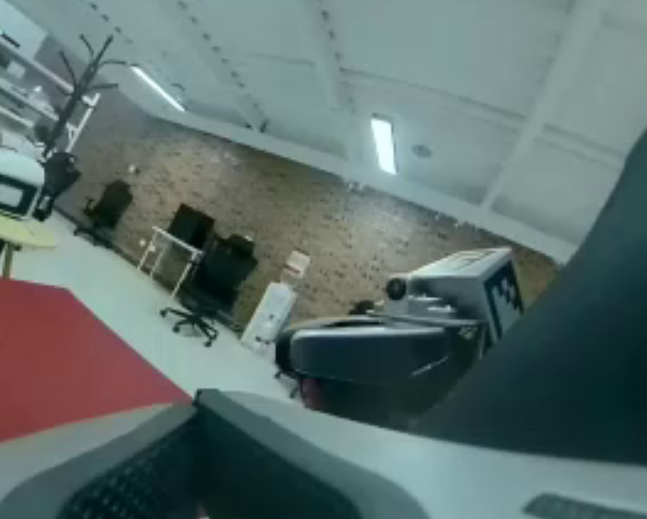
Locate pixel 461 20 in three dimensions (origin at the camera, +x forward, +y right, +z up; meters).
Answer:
(2.237, 0.997, 1.507)

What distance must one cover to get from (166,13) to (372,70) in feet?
6.713

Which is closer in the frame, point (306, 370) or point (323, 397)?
point (306, 370)

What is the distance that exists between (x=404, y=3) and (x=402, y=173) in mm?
2689

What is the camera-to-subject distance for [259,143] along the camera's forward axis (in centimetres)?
516.8

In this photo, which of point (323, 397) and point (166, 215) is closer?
point (323, 397)

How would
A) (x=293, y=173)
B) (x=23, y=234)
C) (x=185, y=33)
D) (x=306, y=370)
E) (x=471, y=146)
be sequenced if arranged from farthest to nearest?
(x=293, y=173), (x=471, y=146), (x=185, y=33), (x=23, y=234), (x=306, y=370)

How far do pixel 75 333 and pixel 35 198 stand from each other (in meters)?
1.004

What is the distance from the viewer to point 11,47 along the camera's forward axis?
102.10 inches

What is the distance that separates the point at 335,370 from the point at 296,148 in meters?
5.134

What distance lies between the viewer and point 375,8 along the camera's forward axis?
2392mm

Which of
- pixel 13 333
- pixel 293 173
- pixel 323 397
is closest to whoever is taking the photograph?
pixel 323 397

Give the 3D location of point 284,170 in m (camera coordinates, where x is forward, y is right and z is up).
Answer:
(5.142, -0.518, 1.240)

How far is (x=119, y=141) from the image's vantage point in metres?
5.473

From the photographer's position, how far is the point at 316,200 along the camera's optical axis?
5028mm

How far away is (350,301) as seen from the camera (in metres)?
4.776

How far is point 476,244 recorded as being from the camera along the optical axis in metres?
4.722

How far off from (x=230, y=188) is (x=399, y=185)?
2322 millimetres

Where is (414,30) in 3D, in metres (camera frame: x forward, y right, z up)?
(2.497, 0.745, 1.608)

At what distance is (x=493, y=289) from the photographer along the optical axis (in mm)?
263

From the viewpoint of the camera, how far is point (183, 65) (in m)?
4.254

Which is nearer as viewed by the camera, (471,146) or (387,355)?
(387,355)

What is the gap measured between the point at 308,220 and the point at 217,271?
153.7 centimetres
